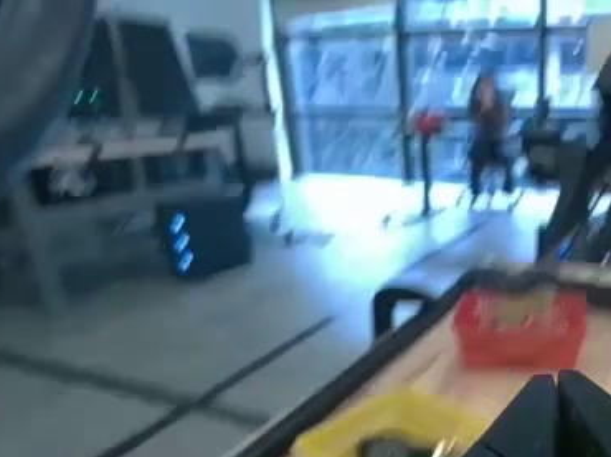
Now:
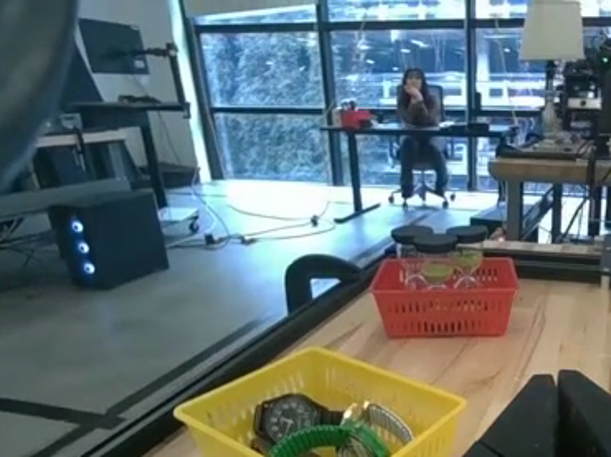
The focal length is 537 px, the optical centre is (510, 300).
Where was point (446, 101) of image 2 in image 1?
[516, 102]
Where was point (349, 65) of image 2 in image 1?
[423, 68]
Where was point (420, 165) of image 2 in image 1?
[488, 167]
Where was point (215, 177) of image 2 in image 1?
[296, 175]
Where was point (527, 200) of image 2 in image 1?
[592, 211]
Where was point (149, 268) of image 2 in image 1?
[235, 262]
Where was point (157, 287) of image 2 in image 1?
[243, 281]
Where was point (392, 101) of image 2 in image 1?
[462, 104]
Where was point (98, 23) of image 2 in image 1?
[200, 35]
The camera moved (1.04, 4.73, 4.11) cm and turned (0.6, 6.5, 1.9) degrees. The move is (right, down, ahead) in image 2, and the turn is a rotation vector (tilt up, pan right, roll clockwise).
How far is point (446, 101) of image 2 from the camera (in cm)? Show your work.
Same point in image 1: (516, 102)
Lens distortion: small
With the camera's turn undone = (516, 102) rotated by (-0.6, -6.5, -1.9) degrees = (448, 108)
Disparity in y = 108 - 101 = 7 px, too small to triangulate
Depth by eye ≈ 444.9 cm
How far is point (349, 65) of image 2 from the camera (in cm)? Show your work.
Same point in image 1: (423, 68)
Lens distortion: small
With the camera's turn undone = (423, 68) rotated by (-0.6, -6.5, -1.9) degrees = (352, 73)
Disparity in y = 73 - 65 = 8 px, too small to triangulate
Depth by eye ≈ 454.3 cm
